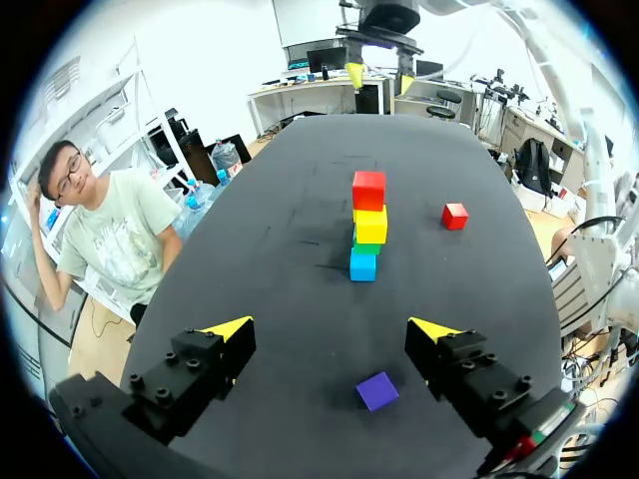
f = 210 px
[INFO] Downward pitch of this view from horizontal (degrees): 48
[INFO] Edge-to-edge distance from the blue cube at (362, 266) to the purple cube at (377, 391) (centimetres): 11.5
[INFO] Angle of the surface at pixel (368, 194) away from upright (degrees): 13
